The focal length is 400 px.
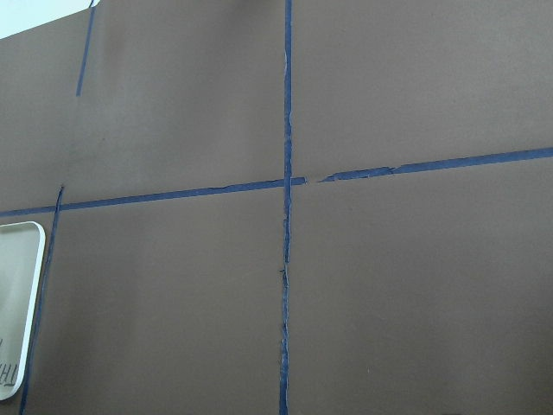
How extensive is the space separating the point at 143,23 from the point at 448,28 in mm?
495

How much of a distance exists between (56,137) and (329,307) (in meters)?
0.561

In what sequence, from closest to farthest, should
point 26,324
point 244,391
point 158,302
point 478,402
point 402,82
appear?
point 478,402
point 244,391
point 402,82
point 158,302
point 26,324

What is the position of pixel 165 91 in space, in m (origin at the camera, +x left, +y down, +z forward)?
(0.176, -0.181, 0.628)

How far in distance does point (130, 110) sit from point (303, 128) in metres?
0.306

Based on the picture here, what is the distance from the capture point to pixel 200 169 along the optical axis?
22.16 inches

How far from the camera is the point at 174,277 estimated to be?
1.742ft

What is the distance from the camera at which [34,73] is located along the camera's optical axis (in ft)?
2.537

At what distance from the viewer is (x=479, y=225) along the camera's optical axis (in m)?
0.411

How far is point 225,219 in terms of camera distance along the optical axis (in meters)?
0.525

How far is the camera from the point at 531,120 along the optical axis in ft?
1.375

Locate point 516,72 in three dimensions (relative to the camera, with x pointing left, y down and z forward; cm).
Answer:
(-26.2, -14.7, 43.8)

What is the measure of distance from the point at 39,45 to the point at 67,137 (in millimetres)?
256

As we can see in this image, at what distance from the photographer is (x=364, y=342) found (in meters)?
0.422

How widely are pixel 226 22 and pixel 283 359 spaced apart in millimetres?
496

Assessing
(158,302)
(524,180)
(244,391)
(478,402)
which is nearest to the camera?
(478,402)

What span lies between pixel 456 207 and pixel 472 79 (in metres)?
0.151

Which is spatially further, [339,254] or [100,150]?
[100,150]

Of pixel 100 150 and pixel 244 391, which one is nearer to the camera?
pixel 244 391

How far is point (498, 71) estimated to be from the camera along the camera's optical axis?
1.460 ft

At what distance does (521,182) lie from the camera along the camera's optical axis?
16.03 inches

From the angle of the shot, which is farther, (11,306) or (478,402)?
(11,306)

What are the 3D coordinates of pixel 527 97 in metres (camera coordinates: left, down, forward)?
(-0.268, -0.117, 0.427)
